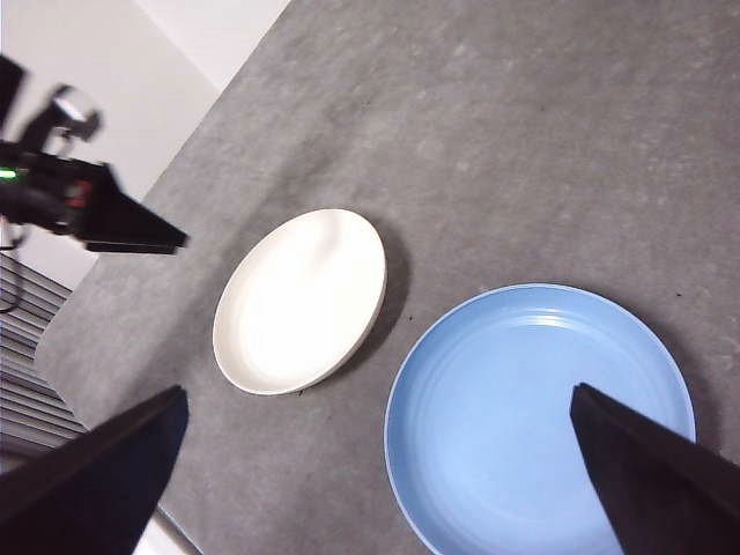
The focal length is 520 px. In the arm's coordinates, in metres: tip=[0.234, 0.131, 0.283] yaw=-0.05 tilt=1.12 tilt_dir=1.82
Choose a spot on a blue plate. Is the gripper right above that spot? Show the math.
Blue plate: pixel (538, 422)
Where the gripper would land: below the picture
Gap right in the picture ≈ -0.021 m
Gap up in the picture ≈ 0.090 m
Picture right, in the arm's axes = (cos(yaw), sin(yaw)) = (cos(-0.05), sin(-0.05)) = (0.999, -0.050)
Picture up, in the arm's axes = (-sin(yaw), cos(yaw)) = (0.050, 0.999)
Move = gap right × picture right + gap up × picture up = -0.021 × (0.999, -0.050) + 0.090 × (0.050, 0.999) = (-0.016, 0.091) m
New position = tip + move = (0.234, 0.131) + (-0.016, 0.091) = (0.218, 0.222) m
Distance to move = √((-0.016)² + 0.091²) = 0.092 m
Lined up (within 0.02 m)? 0.092 ≥ 0.02, so no
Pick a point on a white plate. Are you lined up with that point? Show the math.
White plate: pixel (302, 301)
Where the gripper would land: below the picture
Gap right in the picture ≈ -0.227 m
Gap up in the picture ≈ 0.253 m
Picture right, in the arm's axes = (cos(yaw), sin(yaw)) = (cos(-0.05), sin(-0.05)) = (0.999, -0.050)
Picture up, in the arm's axes = (-sin(yaw), cos(yaw)) = (0.050, 0.999)
Move = gap right × picture right + gap up × picture up = -0.227 × (0.999, -0.050) + 0.253 × (0.050, 0.999) = (-0.214, 0.264) m
New position = tip + move = (0.234, 0.131) + (-0.214, 0.264) = (0.020, 0.395) m
Distance to move = √((-0.214)² + 0.264²) = 0.340 m
Lined up (within 0.02 m)? 0.340 ≥ 0.02, so no
